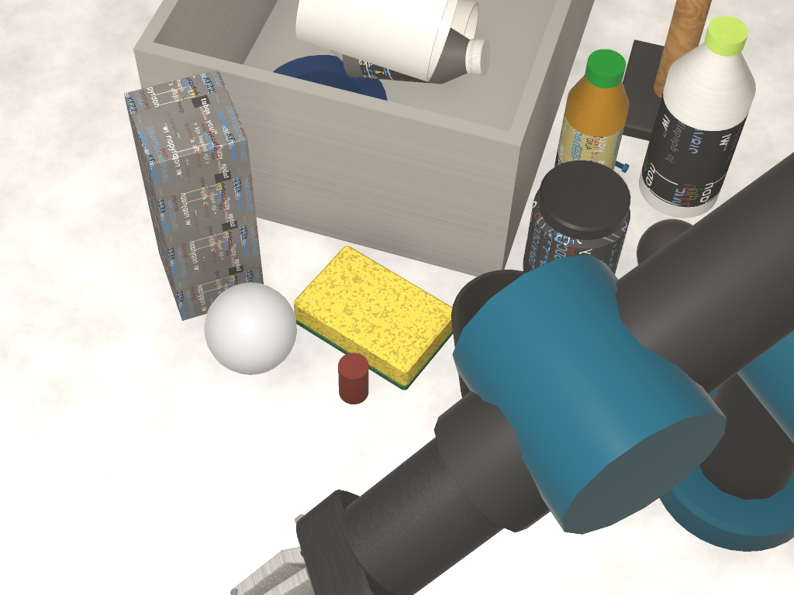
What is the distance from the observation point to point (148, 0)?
48.88 inches

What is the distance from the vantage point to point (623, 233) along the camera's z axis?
989mm

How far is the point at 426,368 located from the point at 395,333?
0.134 ft

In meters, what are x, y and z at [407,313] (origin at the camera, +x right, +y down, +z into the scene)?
(0.008, 0.012, 1.007)

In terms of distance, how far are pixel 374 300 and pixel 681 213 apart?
0.28m

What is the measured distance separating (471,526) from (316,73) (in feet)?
2.00

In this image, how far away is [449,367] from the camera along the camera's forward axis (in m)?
1.01

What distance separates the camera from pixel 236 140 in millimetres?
889

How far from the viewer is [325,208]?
3.459 feet

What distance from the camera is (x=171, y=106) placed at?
90.5 centimetres

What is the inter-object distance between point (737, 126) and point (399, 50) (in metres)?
0.27

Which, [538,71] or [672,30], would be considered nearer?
[538,71]

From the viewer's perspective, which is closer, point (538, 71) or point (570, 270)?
point (570, 270)

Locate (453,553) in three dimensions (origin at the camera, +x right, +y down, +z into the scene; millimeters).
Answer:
(29, 131, 661)

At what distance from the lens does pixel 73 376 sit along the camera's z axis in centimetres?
100.3

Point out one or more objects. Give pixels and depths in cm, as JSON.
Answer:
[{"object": "jar", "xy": [578, 215], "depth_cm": 97.3}, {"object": "ball", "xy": [250, 328], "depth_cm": 95.5}]

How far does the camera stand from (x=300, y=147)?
1001 millimetres

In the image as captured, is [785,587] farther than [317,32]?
No
